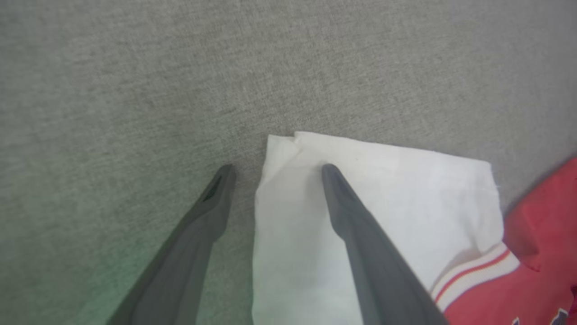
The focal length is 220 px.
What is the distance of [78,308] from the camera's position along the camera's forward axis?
8.2 cm

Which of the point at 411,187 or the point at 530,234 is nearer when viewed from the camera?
the point at 411,187

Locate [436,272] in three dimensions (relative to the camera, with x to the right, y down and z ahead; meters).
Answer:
(0.094, 0.074, 0.136)

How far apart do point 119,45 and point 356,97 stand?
0.109m

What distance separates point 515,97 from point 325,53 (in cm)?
15.9

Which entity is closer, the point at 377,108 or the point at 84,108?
the point at 84,108

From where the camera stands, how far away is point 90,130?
8.3cm

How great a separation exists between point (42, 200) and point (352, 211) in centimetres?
11.4

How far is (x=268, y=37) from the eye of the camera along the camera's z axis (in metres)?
0.104

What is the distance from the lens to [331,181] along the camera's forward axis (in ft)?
0.300

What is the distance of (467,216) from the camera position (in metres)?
0.144

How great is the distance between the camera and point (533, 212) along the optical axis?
15.8 centimetres

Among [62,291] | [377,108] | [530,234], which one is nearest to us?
[62,291]

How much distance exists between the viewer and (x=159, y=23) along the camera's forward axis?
0.091 meters

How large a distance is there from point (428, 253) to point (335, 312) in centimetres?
6.9

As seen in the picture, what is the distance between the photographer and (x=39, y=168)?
7.8 cm

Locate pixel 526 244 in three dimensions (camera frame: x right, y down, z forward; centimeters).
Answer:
(17.6, 6.7, 15.3)

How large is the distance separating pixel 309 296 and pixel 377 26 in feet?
0.486

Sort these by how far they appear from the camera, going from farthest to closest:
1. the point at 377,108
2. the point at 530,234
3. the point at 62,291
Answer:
the point at 530,234 → the point at 377,108 → the point at 62,291

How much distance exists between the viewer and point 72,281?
81mm

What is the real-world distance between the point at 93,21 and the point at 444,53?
18.3 centimetres

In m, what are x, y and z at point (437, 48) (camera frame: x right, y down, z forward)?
(0.092, -0.066, 0.133)

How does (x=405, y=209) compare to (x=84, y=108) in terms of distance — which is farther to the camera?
(x=405, y=209)
